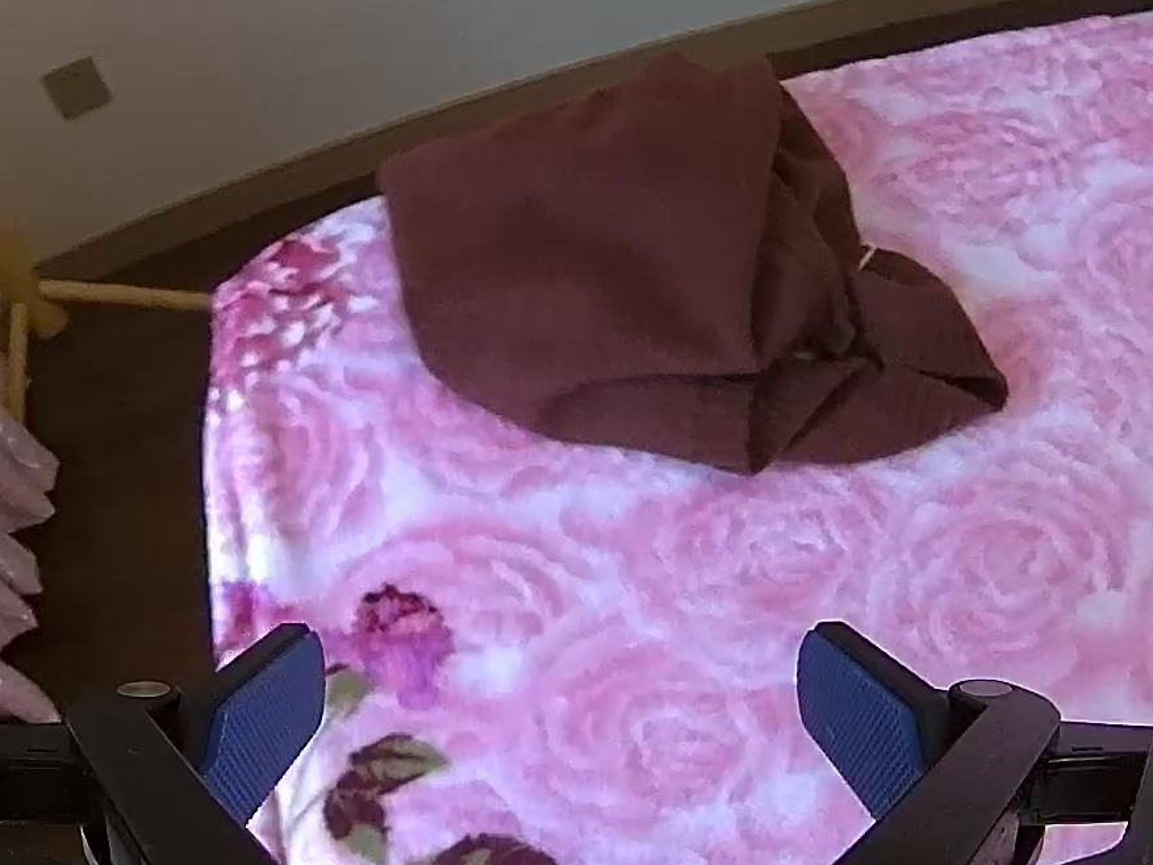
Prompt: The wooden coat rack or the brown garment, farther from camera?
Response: The wooden coat rack lies farther out.

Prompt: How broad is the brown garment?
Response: Around 22.5 centimeters, I'd say.

